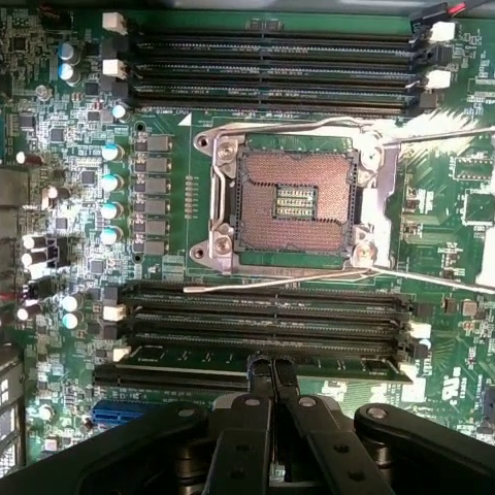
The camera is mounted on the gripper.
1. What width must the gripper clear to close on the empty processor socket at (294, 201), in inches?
2.4 in.
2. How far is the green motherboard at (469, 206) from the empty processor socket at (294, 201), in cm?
8.7 cm.
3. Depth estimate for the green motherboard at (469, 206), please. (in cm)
20.0 cm.
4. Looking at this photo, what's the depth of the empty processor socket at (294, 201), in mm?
203 mm.
